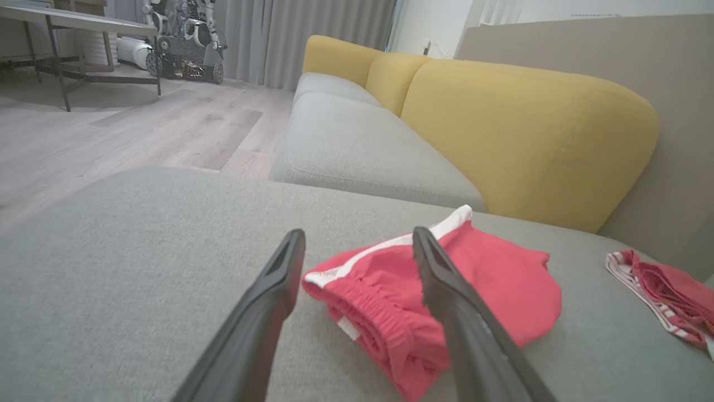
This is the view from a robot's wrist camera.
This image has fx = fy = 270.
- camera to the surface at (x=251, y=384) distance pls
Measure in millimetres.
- The surface at (x=251, y=384) is at a depth of 58 mm.
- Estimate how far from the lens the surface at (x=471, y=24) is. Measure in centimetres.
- Looking through the camera, the surface at (x=471, y=24) is about 161.6 cm away.
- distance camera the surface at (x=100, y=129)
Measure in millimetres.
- In this image, the depth of the surface at (x=100, y=129) is roughly 1277 mm.
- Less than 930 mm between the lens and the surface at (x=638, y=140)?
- yes
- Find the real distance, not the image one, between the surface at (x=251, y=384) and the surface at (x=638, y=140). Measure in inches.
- The segment joining the surface at (x=251, y=384) and the surface at (x=638, y=140) has a length of 35.1 in.
